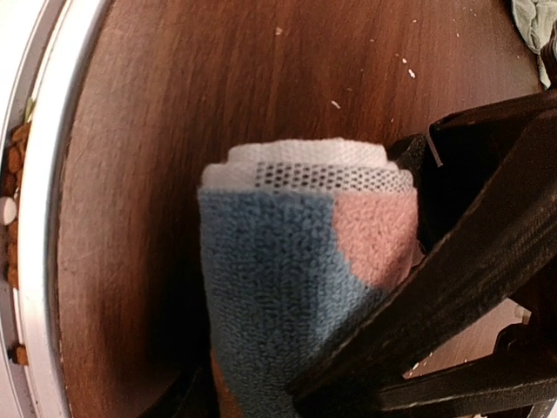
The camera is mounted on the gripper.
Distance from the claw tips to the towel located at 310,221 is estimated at 6.8 cm.
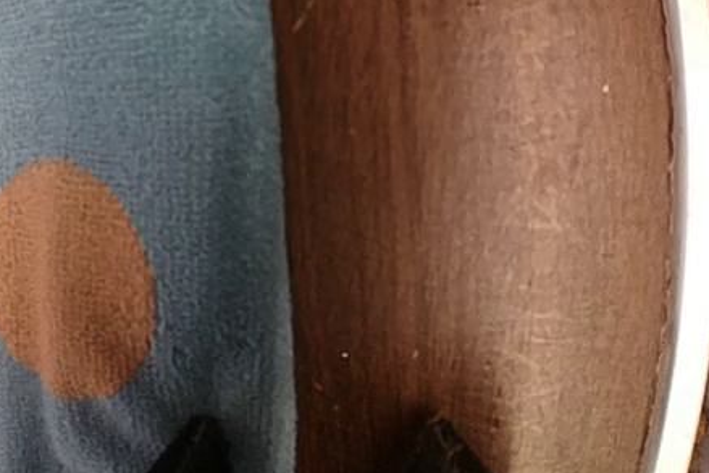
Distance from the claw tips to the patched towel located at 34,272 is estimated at 6.3 cm.
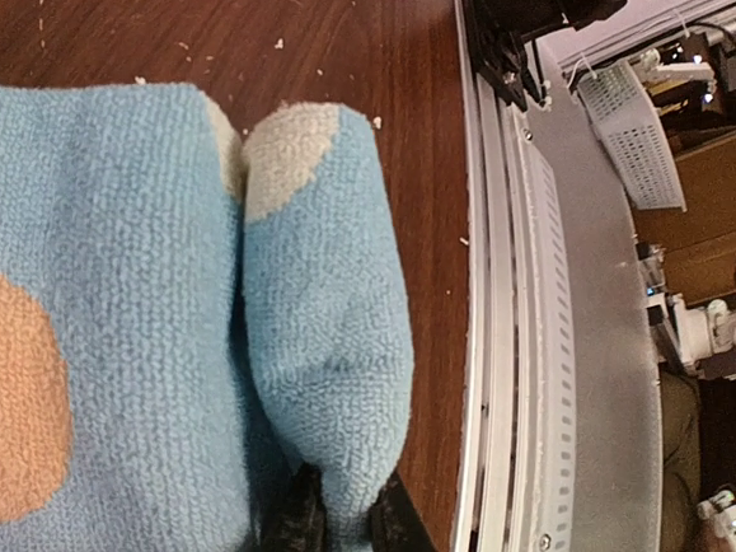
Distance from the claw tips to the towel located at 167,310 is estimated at 6.0 cm.
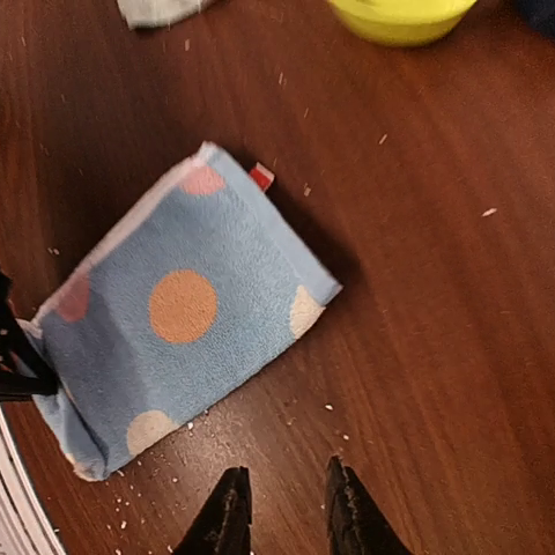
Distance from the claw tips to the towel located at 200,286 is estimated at 16.2 cm.
